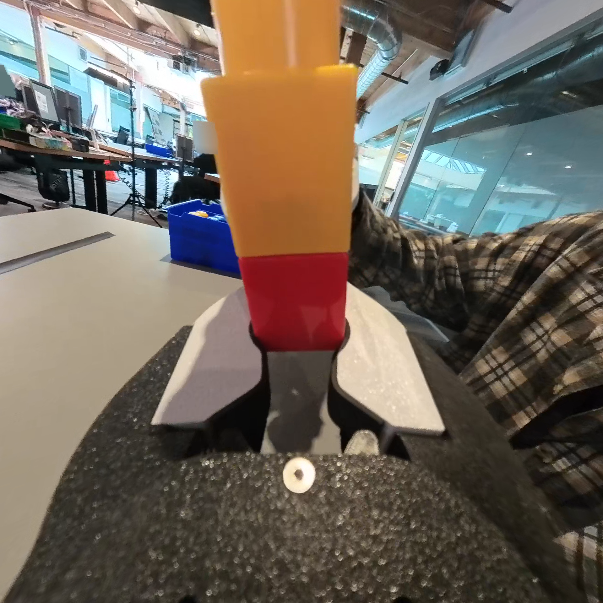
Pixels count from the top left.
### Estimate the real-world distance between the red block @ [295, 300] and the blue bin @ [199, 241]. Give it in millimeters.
488 millimetres.

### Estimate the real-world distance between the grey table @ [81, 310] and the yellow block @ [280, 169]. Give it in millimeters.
370 millimetres.

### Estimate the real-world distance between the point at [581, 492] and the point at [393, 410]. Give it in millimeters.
324 millimetres.

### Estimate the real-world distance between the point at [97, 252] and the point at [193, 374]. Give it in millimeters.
531 millimetres.

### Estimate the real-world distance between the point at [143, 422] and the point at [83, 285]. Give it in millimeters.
410 millimetres.

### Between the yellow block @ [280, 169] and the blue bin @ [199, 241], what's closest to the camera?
The yellow block.

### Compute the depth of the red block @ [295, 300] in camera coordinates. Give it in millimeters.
78 millimetres.

